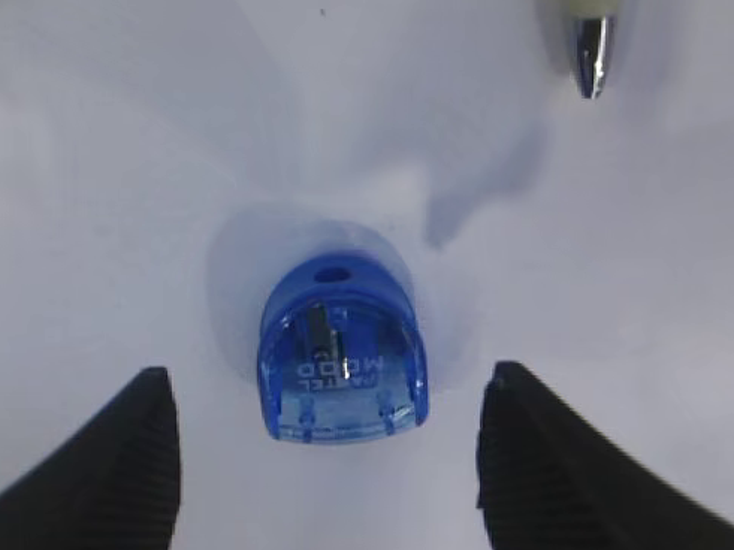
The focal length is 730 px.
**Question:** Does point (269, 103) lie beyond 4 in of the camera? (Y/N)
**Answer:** Y

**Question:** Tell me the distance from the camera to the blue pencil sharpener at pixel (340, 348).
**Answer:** 6.0 in

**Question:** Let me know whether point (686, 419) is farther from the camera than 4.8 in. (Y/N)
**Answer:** Y

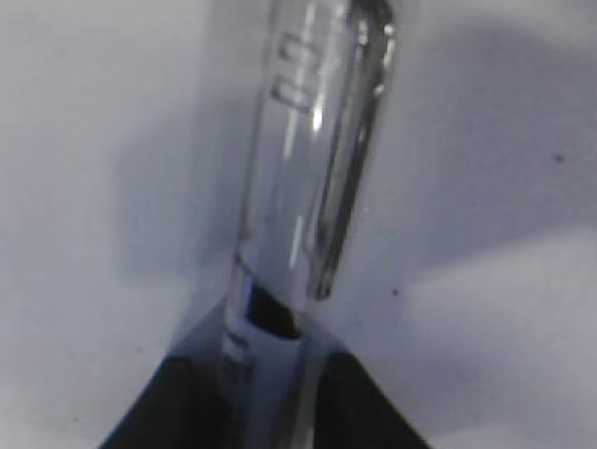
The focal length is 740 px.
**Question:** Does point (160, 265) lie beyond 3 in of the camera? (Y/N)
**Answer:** Y

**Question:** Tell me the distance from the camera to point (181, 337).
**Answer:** 4.5 in

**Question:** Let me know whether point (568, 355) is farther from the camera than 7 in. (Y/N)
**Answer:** N

